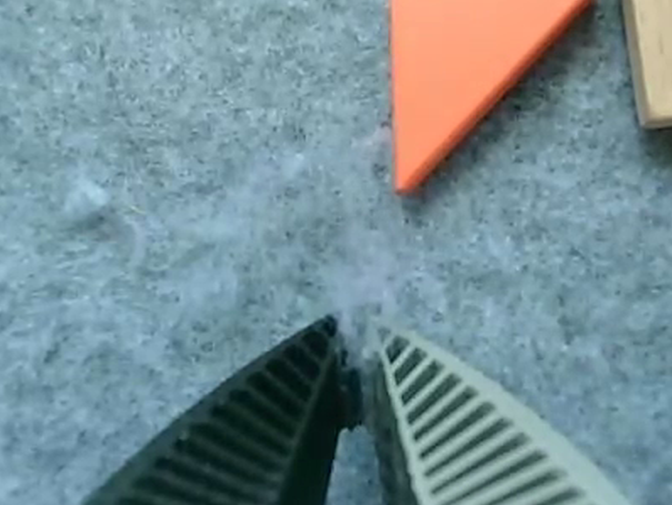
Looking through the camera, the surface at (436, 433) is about 10 cm away.
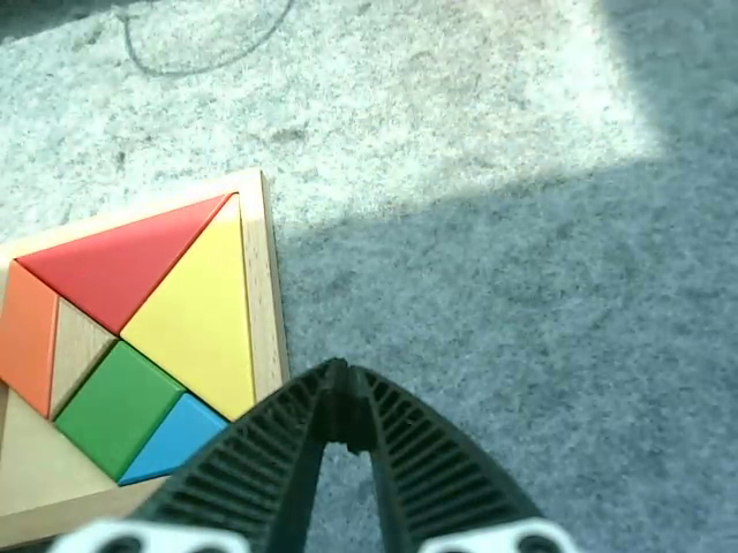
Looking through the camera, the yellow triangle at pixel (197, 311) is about 18 cm away.
